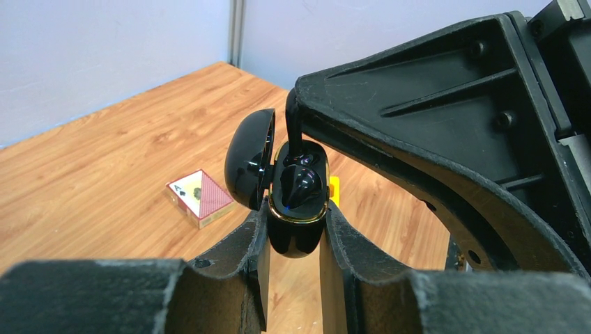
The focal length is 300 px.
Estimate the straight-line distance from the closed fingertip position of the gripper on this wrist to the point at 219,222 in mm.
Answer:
345

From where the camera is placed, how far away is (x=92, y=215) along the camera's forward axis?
429mm

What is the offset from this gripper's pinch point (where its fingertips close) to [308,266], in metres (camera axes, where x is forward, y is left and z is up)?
(0.290, -0.012, -0.124)

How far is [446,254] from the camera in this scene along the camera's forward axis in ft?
1.677

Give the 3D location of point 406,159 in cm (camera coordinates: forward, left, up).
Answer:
(11.7, -4.1, 0.4)

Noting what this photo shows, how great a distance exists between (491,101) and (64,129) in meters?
0.661

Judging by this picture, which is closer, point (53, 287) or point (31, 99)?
point (53, 287)

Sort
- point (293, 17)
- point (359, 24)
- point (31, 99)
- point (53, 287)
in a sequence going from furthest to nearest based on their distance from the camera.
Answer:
1. point (293, 17)
2. point (359, 24)
3. point (31, 99)
4. point (53, 287)

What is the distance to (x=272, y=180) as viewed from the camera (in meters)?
0.111

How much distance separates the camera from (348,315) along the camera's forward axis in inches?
2.60

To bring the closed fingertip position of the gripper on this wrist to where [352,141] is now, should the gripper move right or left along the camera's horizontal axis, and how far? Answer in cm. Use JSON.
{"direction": "right", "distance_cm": 2.3}

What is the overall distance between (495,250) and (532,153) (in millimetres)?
47

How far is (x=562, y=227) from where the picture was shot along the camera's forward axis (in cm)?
10.0

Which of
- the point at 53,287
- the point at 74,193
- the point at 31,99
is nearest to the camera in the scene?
the point at 53,287

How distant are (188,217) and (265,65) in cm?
57.0

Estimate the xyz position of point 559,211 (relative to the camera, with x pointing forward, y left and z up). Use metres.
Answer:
(0.100, -0.087, -0.014)

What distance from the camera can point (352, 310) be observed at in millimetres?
63

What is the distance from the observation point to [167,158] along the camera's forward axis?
54.0 cm

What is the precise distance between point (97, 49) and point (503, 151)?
0.662 m

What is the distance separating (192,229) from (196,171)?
0.105 m

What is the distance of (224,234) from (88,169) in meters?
0.255

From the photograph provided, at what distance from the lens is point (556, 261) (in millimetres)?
99

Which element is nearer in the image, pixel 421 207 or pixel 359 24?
pixel 421 207

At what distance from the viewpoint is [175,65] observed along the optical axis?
72.8 centimetres

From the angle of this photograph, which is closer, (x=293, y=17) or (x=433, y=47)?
(x=433, y=47)

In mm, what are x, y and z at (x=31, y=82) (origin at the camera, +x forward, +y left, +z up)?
(481, 434, 141)

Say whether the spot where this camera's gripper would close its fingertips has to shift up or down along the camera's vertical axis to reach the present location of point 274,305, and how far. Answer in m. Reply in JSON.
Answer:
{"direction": "down", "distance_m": 0.158}
